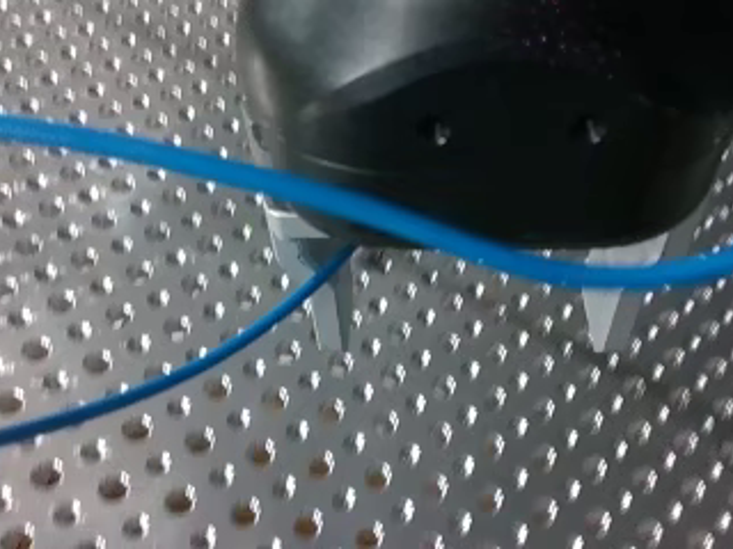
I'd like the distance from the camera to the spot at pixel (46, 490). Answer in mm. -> about 215 mm
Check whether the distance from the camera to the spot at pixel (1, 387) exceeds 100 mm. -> yes
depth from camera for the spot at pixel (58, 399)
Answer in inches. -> about 9.2 in
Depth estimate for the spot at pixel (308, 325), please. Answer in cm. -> about 26.7 cm
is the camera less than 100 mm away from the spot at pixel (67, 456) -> no
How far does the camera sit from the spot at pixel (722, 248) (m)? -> about 0.336 m
